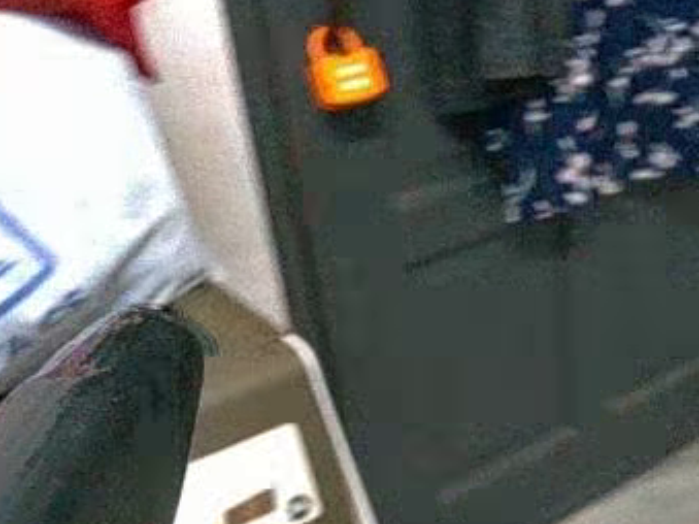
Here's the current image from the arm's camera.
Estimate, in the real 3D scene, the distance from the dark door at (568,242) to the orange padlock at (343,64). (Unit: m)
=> 0.391 m
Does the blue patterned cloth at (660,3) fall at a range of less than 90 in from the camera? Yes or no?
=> yes
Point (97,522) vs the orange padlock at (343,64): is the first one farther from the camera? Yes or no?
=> no
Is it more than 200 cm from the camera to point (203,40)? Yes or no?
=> no
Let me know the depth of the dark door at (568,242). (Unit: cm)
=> 104.0 cm
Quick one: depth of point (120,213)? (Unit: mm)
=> 469 mm
